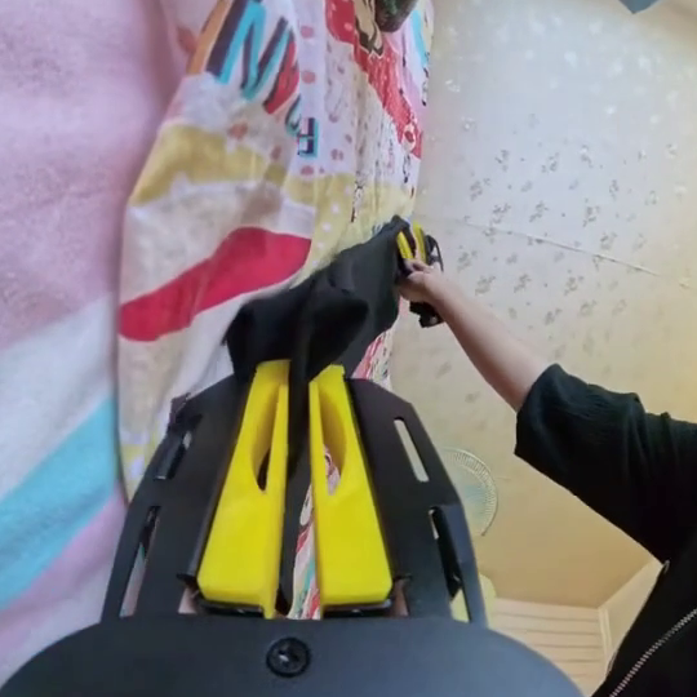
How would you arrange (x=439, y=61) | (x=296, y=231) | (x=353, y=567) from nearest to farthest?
(x=353, y=567), (x=296, y=231), (x=439, y=61)

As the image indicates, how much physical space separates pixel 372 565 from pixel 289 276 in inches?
6.97

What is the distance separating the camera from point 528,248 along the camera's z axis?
1507 millimetres

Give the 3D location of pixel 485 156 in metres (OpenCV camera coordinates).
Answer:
(0.595, -0.808, 1.388)

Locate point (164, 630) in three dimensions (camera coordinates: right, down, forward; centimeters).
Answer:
(-2.8, 4.5, 4.2)

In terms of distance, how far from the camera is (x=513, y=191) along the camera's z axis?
56.04 inches

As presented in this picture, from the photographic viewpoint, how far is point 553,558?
7.288 ft

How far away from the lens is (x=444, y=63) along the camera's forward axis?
1247mm

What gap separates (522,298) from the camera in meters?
1.603

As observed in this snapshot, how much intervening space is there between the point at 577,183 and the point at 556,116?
296 millimetres

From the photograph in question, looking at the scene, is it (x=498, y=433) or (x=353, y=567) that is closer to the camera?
(x=353, y=567)

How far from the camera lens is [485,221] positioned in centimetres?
150.2

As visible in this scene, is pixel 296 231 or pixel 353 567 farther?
pixel 296 231

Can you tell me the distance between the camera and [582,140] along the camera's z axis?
1251mm

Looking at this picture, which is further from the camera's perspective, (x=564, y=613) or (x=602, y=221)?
(x=564, y=613)

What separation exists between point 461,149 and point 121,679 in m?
1.712

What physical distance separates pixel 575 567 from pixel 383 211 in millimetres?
3004

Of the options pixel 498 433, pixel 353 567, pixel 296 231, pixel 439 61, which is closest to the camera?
pixel 353 567

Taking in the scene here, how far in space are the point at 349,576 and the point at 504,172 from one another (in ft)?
5.553

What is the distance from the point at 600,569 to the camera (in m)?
2.186

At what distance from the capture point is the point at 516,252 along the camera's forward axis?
1526 mm

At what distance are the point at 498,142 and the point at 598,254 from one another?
25.90 inches

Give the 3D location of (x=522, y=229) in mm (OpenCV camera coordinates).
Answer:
(768, -525, 1479)
